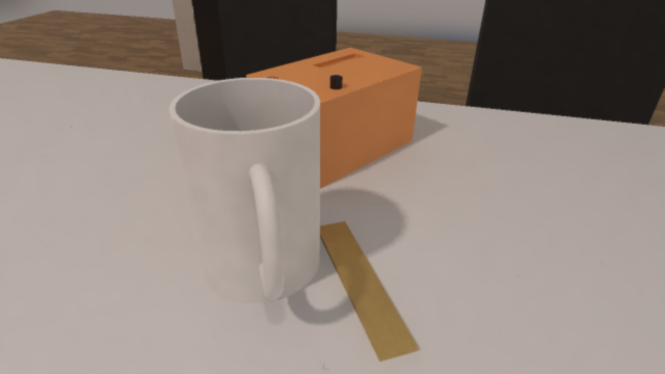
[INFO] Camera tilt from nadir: 58 degrees
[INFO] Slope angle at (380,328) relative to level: 0 degrees
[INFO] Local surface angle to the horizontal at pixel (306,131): 90 degrees
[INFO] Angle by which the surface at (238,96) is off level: 90 degrees
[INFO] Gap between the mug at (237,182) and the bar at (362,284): 0.5cm
